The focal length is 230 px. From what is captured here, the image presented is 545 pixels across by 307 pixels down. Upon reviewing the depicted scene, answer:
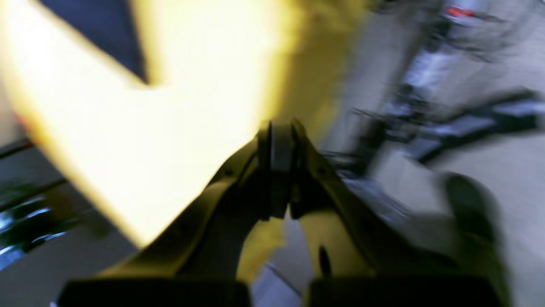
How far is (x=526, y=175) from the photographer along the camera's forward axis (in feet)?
2.01

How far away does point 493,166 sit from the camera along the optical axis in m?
0.65

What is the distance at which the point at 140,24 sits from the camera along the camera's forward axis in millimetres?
178
